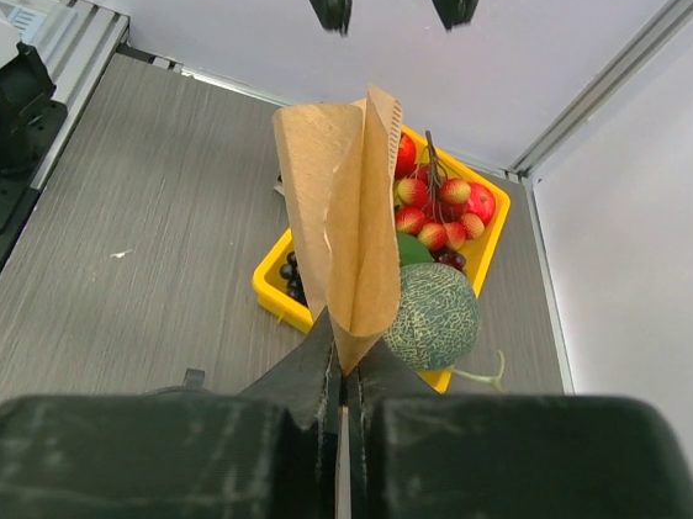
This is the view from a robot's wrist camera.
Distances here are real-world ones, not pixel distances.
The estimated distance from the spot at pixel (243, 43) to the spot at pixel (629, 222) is 63 centimeters.
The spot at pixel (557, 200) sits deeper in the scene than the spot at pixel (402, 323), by 35 centimeters.
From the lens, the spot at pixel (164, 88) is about 69 centimeters away.
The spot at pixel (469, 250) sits 69 centimeters from the camera.
